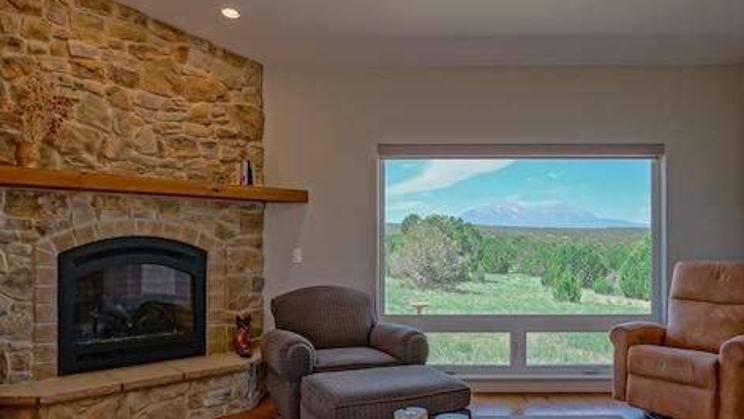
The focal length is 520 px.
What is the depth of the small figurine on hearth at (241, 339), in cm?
407.6
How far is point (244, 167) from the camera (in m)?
4.207
